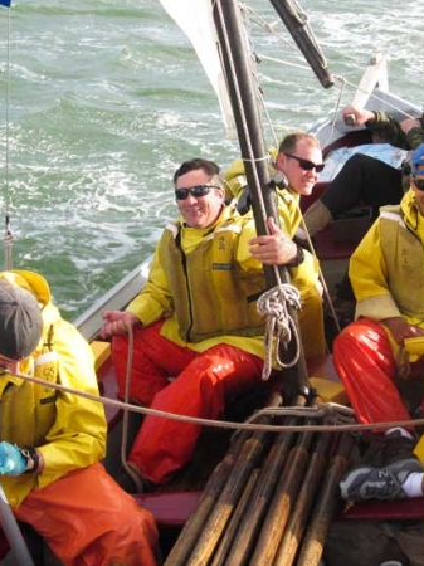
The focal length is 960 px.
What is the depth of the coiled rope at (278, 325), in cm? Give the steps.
Edges: (278, 283), (283, 368)
Actual size: about 31.5 cm
Apparent size = sqrt((283 - 278)^2 + (368 - 283)^2) = 85 px
Depth = focal length * actual size / apparent size = 960 * 31.5 / 85 = 355.8 cm
